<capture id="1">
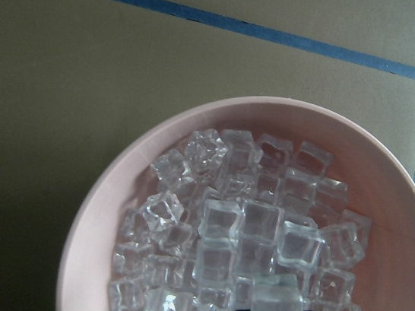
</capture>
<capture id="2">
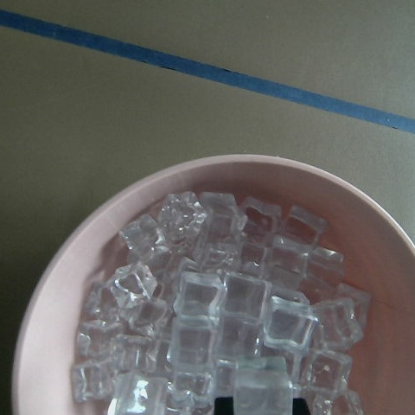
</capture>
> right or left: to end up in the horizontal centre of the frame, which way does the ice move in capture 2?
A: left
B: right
A
